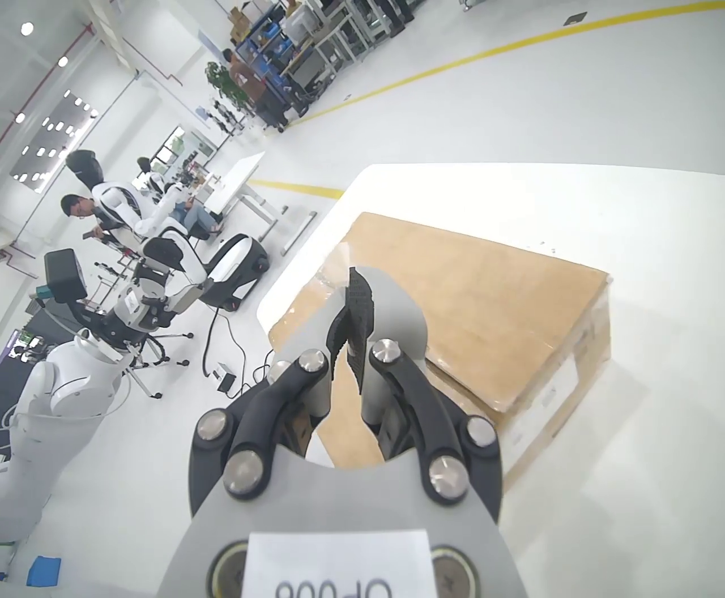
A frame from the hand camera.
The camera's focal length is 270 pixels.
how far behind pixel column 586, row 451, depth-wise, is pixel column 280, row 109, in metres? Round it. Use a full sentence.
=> From the camera, pixel column 280, row 109 is more distant than pixel column 586, row 451 by 4.7m.
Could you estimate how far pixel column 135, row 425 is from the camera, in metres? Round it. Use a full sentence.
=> Seen from the camera, pixel column 135, row 425 lies at a depth of 2.7m.
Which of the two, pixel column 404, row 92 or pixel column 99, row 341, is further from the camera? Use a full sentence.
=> Comparing how far pixel column 404, row 92 and pixel column 99, row 341 are from the camera, the farther is pixel column 404, row 92.
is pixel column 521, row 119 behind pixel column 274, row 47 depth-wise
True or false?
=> false
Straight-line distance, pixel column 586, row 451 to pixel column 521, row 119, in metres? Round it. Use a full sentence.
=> The distance from pixel column 586, row 451 to pixel column 521, row 119 is 1.7m.
